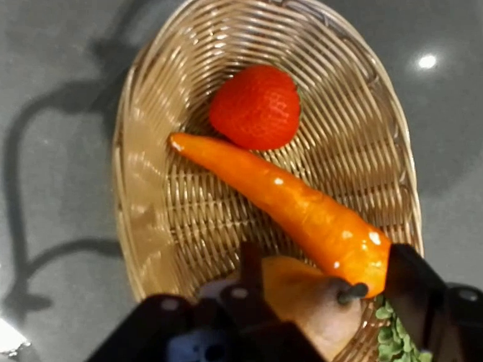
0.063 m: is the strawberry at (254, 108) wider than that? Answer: no
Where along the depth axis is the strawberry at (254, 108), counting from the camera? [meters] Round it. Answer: 0.23
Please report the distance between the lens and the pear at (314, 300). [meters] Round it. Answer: 0.18
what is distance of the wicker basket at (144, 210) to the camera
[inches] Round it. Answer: 9
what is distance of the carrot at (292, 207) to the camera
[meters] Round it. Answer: 0.24
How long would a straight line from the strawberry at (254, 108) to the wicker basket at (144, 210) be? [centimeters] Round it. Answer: 7
